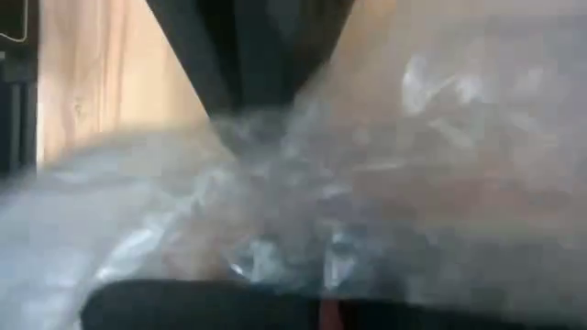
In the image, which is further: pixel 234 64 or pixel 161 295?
pixel 234 64

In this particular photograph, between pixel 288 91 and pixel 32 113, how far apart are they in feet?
0.736

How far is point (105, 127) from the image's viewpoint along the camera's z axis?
0.641ft

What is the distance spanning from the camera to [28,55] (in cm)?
20.7

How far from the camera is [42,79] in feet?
0.675

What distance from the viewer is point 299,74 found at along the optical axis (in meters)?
0.068

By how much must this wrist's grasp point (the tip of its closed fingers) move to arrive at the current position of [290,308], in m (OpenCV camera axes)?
(-0.011, -0.002, -0.075)

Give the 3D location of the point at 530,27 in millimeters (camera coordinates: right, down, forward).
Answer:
(131, -76, 162)

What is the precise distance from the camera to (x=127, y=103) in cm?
19.5

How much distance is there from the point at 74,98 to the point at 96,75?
2.2 centimetres

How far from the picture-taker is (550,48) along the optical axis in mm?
160

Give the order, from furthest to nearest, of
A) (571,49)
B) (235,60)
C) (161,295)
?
1. (571,49)
2. (235,60)
3. (161,295)

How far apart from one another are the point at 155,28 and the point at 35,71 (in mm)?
93

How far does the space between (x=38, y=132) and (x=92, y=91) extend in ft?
0.154

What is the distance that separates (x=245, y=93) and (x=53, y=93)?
20.4cm

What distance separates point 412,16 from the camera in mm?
172

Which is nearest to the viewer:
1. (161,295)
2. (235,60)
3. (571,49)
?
(161,295)

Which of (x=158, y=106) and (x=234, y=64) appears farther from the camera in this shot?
(x=158, y=106)

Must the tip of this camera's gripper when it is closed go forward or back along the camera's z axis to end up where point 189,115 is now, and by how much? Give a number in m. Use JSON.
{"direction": "forward", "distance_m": 0.079}

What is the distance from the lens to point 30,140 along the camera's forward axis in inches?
7.94

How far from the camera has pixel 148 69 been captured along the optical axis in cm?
19.6

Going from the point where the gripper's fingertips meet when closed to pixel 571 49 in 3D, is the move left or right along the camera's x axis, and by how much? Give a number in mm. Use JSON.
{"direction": "right", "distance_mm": 139}

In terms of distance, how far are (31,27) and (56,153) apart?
0.307 feet

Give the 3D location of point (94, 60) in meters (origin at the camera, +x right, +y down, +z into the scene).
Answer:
(-0.138, -0.073, 0.202)

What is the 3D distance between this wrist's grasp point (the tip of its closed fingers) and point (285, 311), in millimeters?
75

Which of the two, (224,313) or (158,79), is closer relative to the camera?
(224,313)

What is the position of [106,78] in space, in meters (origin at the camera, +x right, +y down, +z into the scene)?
(-0.127, -0.059, 0.199)
